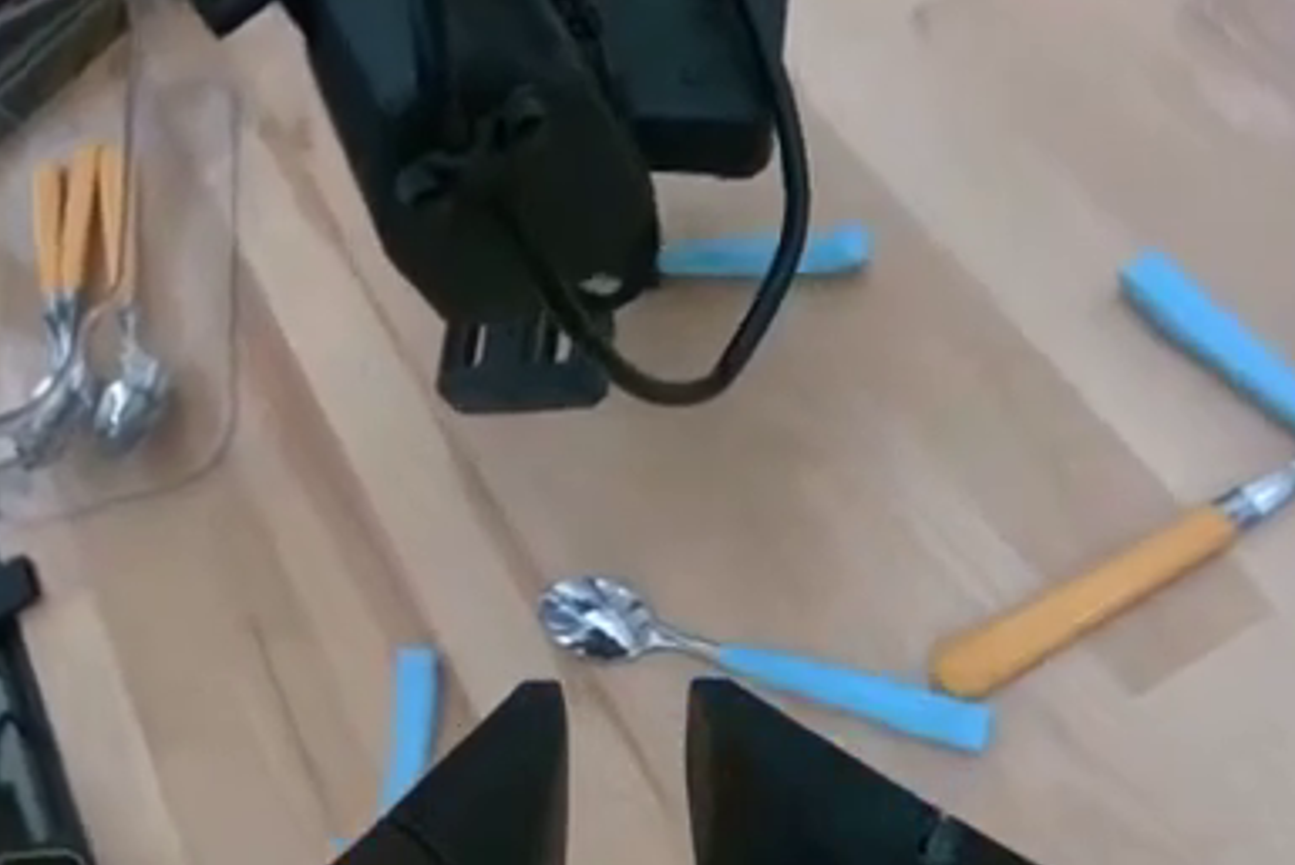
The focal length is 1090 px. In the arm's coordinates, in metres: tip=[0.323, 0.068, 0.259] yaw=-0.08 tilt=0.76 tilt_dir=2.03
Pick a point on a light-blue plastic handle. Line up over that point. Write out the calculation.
Light-blue plastic handle: at (940, 718)
Going straight down, the gripper lands at: (916, 804)
Offset right in the image ≈ 0.010 m
Offset up in the image ≈ 0.026 m
Image right, in the arm's axes = (cos(yaw), sin(yaw)) = (cos(-0.08), sin(-0.08)) = (0.997, -0.080)
Image up, in the arm's axes = (-sin(yaw), cos(yaw)) = (0.080, 0.997)
Move = offset right × image right + offset up × image up = 0.010 × (0.997, -0.080) + 0.026 × (0.080, 0.997) = (0.012, 0.025) m
Target = tip + move = (0.323, 0.068) + (0.012, 0.025) = (0.335, 0.093) m
Length of the move = √(0.012² + 0.025²) = 0.028 m
Lined up to begin with (within 0.02 m)? 0.028 ≥ 0.02, so no
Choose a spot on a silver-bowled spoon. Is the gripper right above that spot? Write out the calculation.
Silver-bowled spoon: at (603, 627)
Going straight down, the gripper lands at: (916, 804)
Offset right in the image ≈ -0.100 m
Offset up in the image ≈ 0.062 m
Image right, in the arm's axes = (cos(yaw), sin(yaw)) = (cos(-0.08), sin(-0.08)) = (0.997, -0.080)
Image up, in the arm's axes = (-sin(yaw), cos(yaw)) = (0.080, 0.997)
Move = offset right × image right + offset up × image up = -0.100 × (0.997, -0.080) + 0.062 × (0.080, 0.997) = (-0.095, 0.070) m
Target = tip + move = (0.323, 0.068) + (-0.095, 0.070) = (0.228, 0.138) m
Length of the move = √((-0.095)² + 0.070²) = 0.118 m
Lined up (within 0.02 m)? 0.118 ≥ 0.02, so no
